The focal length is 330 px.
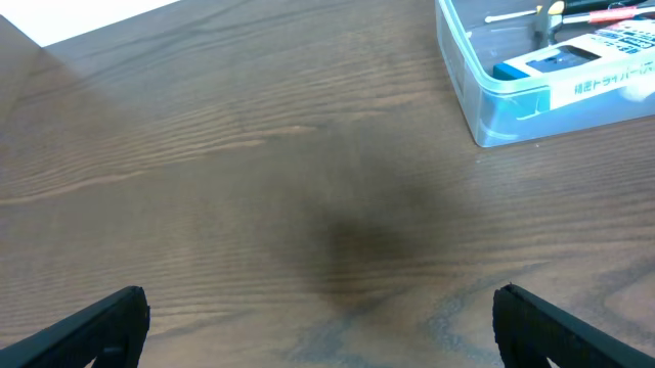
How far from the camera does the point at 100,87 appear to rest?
512mm

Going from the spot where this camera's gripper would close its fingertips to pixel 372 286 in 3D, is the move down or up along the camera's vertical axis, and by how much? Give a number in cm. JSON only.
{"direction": "down", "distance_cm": 5.3}

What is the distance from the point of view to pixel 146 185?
397 millimetres

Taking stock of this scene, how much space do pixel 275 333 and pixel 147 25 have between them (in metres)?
0.554

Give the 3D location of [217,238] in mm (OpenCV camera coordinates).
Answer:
(-115, 55, 339)

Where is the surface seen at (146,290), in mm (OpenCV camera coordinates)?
(-184, 107, 333)

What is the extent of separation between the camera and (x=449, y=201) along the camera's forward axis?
29.7cm

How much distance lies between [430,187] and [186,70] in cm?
38.4

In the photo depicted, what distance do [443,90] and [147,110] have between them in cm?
38.9

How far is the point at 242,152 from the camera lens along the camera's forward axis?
1.253ft

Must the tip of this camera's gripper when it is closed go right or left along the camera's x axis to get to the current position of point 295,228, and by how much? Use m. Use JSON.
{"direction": "left", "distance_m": 0.032}

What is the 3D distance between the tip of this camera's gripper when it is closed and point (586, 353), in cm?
6.0

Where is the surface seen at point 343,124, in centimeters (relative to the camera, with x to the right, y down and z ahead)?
(1.5, -6.6, 36.4)

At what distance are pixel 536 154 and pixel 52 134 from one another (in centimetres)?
63.1

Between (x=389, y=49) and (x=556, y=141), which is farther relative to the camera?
(x=389, y=49)

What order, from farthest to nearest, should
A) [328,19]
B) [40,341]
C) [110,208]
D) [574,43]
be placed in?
[328,19]
[110,208]
[574,43]
[40,341]

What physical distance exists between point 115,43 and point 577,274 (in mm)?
706

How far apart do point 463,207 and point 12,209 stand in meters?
0.558

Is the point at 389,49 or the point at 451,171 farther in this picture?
the point at 389,49

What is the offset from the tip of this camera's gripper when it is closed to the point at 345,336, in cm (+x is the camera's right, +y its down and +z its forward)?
(1.4, 9.0, 17.4)

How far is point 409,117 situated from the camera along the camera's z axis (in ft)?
1.140

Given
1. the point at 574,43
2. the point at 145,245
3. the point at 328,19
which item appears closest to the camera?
the point at 574,43

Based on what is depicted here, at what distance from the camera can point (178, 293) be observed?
1.059 feet

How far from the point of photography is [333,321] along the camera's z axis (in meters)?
0.277

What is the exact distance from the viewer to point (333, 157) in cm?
34.8

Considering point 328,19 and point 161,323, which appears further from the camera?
point 328,19

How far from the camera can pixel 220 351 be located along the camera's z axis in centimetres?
28.8
